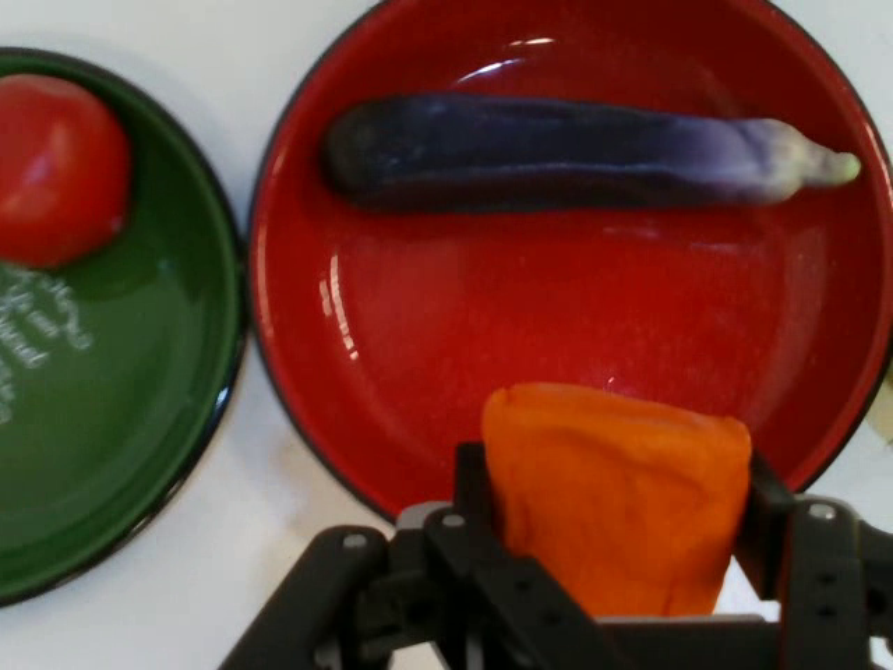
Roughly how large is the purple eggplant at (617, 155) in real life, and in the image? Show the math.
Actual span: about 20.5 cm
Edges: (322, 151), (858, 159)
Span in the image = sqrt((858 - 322)^2 + (159 - 151)^2) = 536 px
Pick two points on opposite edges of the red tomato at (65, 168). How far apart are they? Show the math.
Actual span: about 7.0 cm
Edges: (65, 81), (65, 263)
Span in the image = 263 - 81 = 182 px
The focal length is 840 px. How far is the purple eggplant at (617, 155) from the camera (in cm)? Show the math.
Depth = focal length * actual span / span in the image = 840 * 20.5 / 536 = 32.1 cm
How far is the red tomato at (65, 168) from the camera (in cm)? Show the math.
Depth = focal length * actual span / span in the image = 840 * 7.0 / 182 = 32.3 cm
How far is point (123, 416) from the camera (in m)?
0.350
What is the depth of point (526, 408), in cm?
15.8
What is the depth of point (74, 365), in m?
0.356
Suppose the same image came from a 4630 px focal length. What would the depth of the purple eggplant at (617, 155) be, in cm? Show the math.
Depth = focal length * actual span / span in the image = 4630 * 20.5 / 536 = 177.1 cm
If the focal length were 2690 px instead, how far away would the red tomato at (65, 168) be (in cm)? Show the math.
Depth = focal length * actual span / span in the image = 2690 * 7.0 / 182 = 103.5 cm
